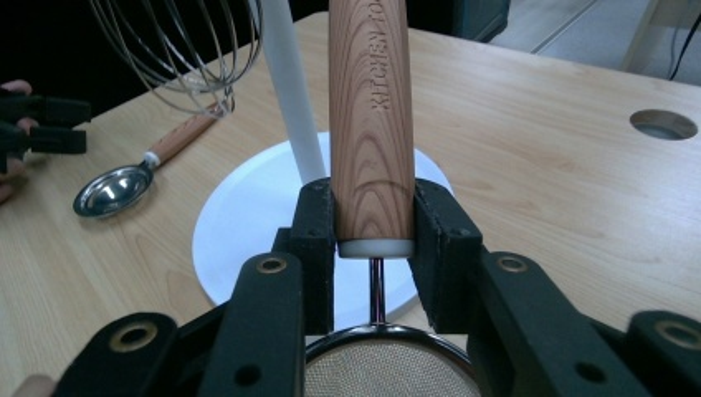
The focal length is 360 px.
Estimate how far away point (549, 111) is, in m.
0.358
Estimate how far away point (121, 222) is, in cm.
32.2
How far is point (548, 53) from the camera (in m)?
1.763
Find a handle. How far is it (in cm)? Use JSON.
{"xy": [369, 40], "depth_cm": 10.4}
